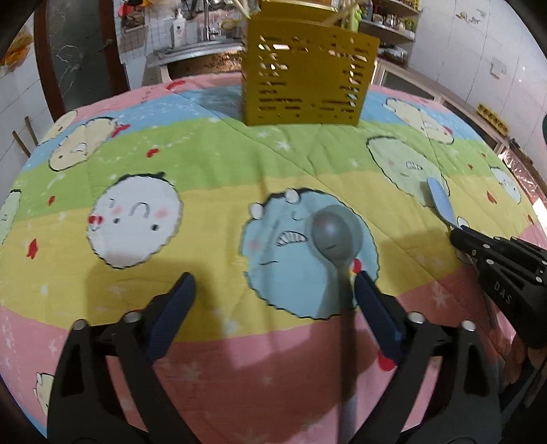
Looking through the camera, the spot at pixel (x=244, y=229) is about 14.4 centimetres away.
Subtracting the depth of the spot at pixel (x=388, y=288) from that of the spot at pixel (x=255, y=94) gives 8.0 centimetres.
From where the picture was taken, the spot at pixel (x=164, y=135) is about 20.8 centimetres away.
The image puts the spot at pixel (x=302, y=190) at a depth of 16.8 centimetres.
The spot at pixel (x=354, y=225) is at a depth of 15.0 centimetres.
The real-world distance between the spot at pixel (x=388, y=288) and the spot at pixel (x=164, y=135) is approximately 26.2 centimetres.
